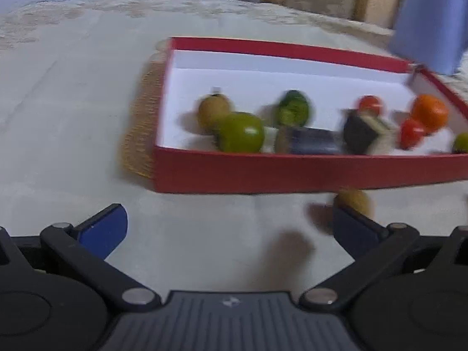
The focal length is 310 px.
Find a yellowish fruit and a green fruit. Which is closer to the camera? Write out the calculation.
Yellowish fruit: pixel (214, 107), depth: about 22.4 cm
Green fruit: pixel (239, 133), depth: about 19.3 cm
Depths: 19.3 < 22.4
Answer: green fruit
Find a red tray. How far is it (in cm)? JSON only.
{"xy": [254, 73], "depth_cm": 33.2}
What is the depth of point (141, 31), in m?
0.437
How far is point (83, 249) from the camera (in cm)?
7.8
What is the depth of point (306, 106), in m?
0.241
